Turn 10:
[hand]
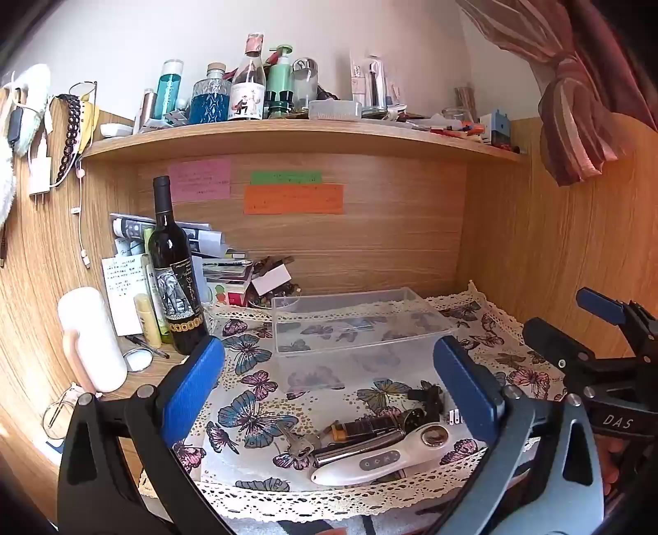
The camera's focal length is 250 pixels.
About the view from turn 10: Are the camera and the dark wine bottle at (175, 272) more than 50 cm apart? No
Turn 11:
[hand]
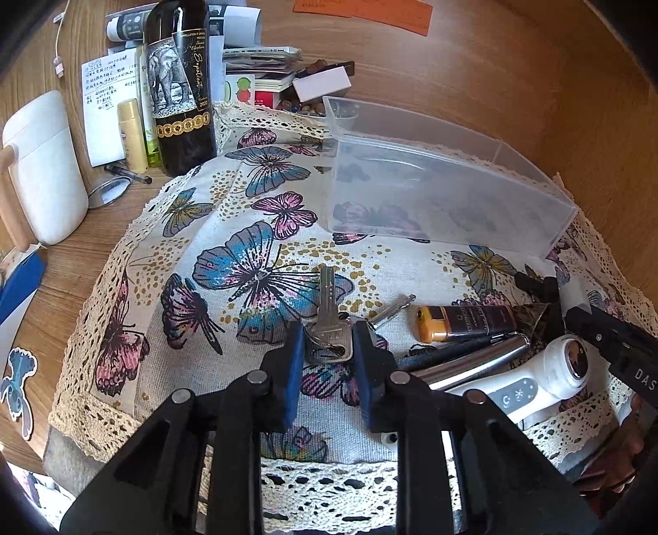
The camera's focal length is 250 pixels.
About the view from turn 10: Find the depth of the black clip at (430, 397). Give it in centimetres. 28.3 cm
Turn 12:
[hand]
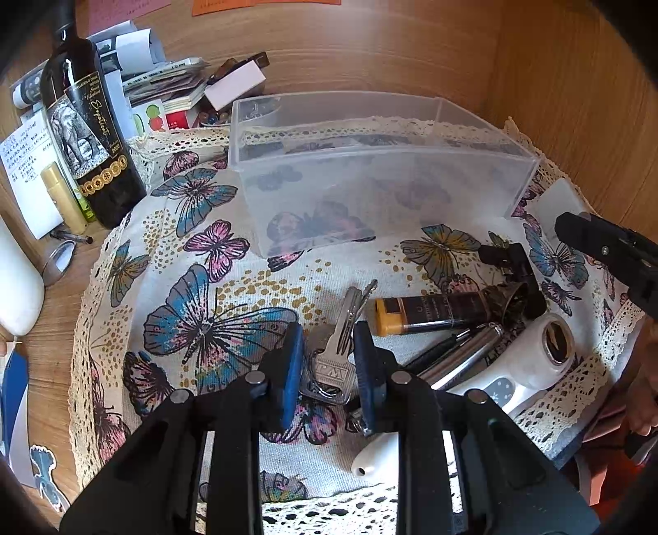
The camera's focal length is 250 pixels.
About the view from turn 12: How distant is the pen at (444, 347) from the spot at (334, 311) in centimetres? 6.8 cm
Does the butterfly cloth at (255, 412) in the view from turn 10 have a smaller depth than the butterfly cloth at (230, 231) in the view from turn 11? No
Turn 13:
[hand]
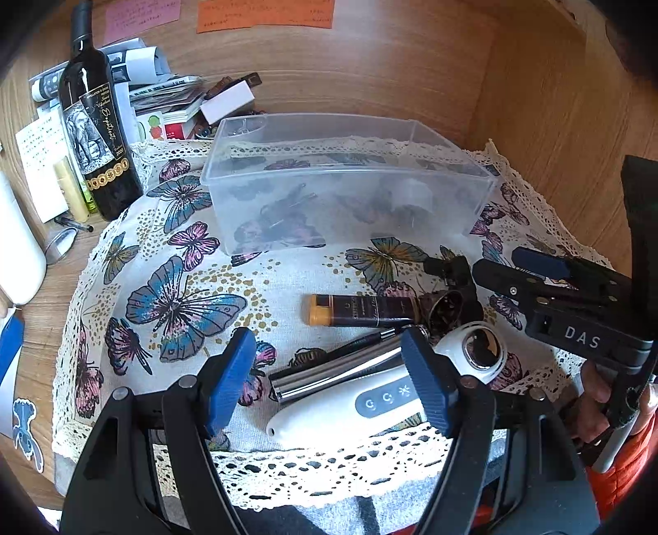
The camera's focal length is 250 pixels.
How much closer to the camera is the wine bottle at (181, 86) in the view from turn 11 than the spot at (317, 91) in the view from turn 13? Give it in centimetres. 17.8 cm
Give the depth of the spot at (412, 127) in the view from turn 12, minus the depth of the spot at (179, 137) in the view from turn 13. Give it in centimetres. 5.4 cm
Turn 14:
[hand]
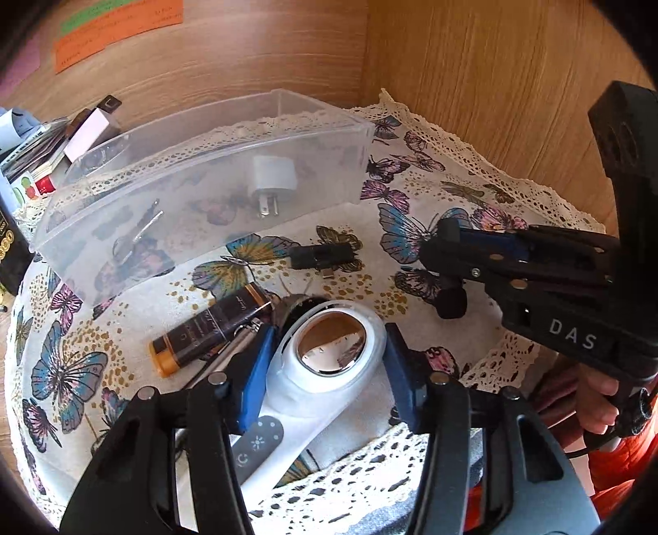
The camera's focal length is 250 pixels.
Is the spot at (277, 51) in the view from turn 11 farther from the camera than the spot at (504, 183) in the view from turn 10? No
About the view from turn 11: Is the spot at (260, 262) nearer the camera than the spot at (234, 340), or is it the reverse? The spot at (234, 340)
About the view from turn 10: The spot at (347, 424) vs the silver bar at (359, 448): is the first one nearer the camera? No
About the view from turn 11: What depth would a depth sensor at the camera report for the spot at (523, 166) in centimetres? 22.9 cm
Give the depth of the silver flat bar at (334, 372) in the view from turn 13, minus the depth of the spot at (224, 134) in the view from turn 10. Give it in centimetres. -13.9 cm
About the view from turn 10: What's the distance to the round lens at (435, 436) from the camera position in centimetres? 19.9 cm
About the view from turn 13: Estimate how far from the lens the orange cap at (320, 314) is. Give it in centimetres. 15.9 cm
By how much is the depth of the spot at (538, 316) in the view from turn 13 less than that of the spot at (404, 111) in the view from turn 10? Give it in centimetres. 19.6 cm
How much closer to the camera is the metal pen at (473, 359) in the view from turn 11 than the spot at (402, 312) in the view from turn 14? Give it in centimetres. 4.1 cm
